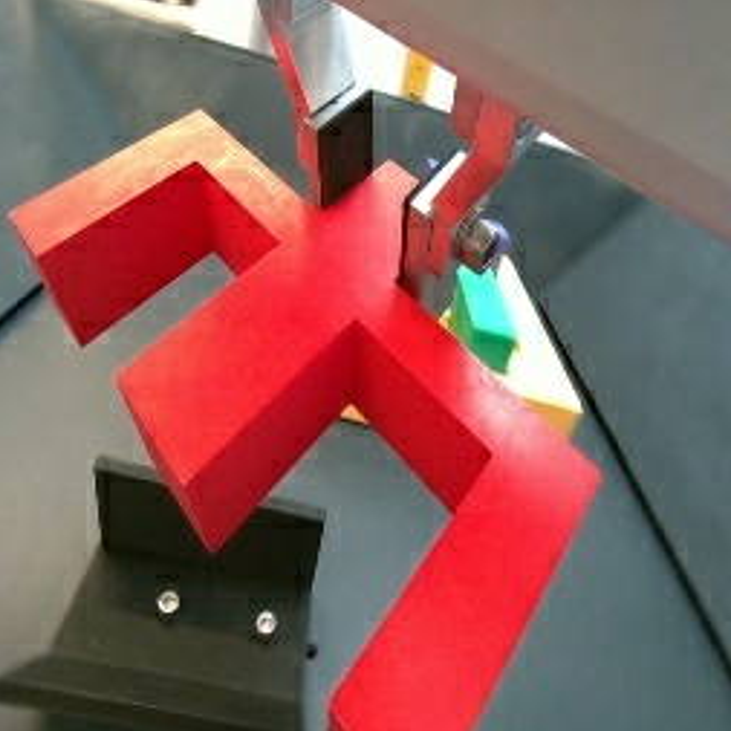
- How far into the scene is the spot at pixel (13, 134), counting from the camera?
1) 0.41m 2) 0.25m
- 1) 0.41m
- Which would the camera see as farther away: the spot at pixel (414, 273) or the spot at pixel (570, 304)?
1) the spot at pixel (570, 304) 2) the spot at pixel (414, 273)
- 1) the spot at pixel (570, 304)
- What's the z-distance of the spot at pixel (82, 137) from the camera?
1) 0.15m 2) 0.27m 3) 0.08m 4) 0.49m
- 4) 0.49m
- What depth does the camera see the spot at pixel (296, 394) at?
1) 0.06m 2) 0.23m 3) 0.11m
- 3) 0.11m
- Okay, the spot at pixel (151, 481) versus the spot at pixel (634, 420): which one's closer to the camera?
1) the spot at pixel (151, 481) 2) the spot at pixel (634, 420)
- 1) the spot at pixel (151, 481)
